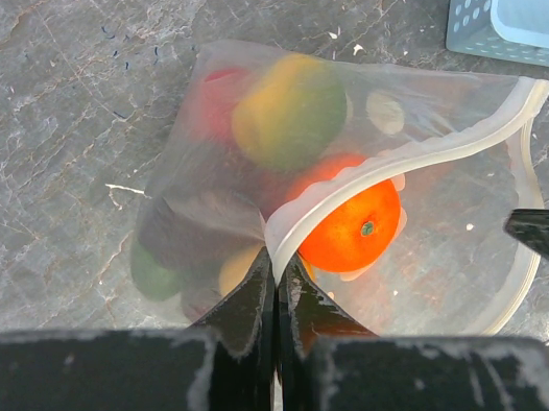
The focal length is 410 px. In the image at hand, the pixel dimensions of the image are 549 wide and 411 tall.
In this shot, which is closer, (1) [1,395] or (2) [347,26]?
(1) [1,395]

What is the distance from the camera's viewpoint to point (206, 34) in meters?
0.352

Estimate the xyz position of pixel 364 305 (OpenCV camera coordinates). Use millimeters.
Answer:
(87, 96, 390)

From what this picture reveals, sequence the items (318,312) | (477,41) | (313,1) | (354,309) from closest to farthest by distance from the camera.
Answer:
(318,312)
(477,41)
(313,1)
(354,309)

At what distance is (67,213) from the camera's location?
35.5 centimetres

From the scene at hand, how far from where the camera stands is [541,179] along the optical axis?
15.65 inches

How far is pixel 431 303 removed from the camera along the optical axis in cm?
39.7

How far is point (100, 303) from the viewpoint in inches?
14.35

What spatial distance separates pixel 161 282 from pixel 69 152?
0.447 ft

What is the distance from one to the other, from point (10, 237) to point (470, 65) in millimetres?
444

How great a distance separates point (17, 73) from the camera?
13.38 inches

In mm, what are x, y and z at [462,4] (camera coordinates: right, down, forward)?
(163, -173, 343)

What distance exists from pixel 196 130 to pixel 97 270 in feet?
0.496

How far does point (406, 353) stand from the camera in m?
0.032

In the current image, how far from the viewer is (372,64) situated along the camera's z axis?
0.368 metres

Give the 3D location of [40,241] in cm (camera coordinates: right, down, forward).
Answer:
(-20.2, 3.1, 35.4)

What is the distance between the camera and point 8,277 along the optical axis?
355 millimetres

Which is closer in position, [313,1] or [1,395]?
[1,395]

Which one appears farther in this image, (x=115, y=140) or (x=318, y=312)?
(x=115, y=140)

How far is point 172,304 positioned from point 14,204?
15.9 centimetres

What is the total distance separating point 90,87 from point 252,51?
0.141 m

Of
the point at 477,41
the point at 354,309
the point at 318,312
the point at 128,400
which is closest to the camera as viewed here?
the point at 128,400

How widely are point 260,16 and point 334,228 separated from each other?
0.222 metres
